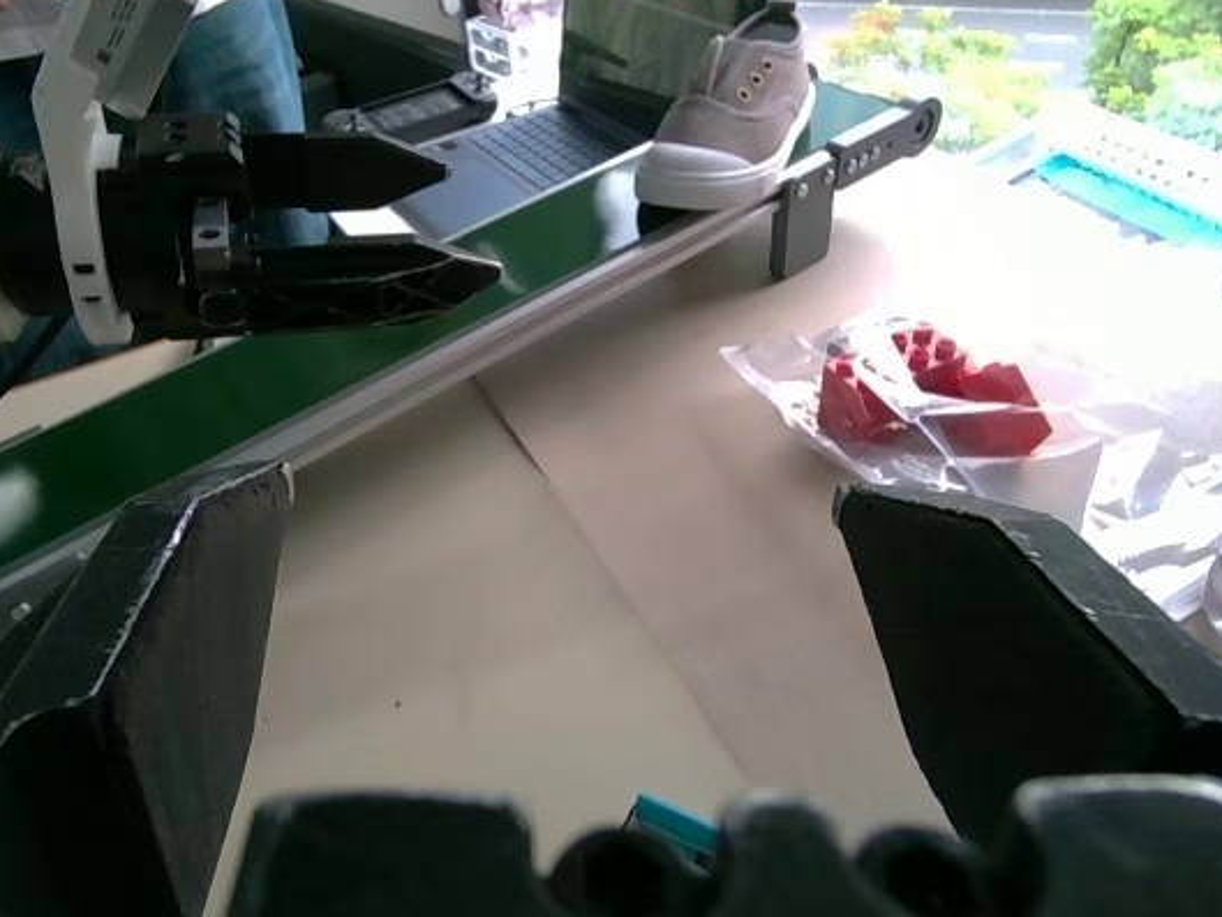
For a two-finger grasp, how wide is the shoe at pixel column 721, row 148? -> 0.063m
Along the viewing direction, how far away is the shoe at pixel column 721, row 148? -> 0.488m
